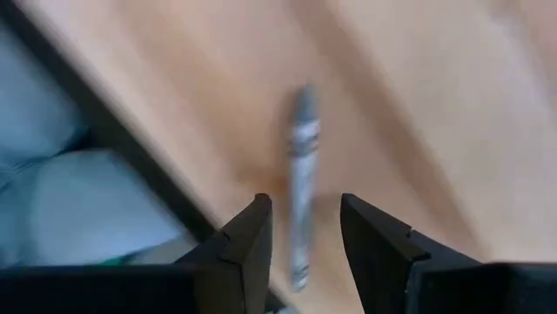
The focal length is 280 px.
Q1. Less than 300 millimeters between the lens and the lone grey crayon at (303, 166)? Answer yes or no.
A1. Yes.

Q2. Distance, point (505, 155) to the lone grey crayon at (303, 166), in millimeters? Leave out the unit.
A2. 68

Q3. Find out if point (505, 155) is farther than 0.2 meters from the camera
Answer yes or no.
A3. No.

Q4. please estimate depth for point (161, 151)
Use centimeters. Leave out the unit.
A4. 12.6

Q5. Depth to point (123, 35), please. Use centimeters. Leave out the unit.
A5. 10.8

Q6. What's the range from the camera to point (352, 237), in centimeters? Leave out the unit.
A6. 9.1

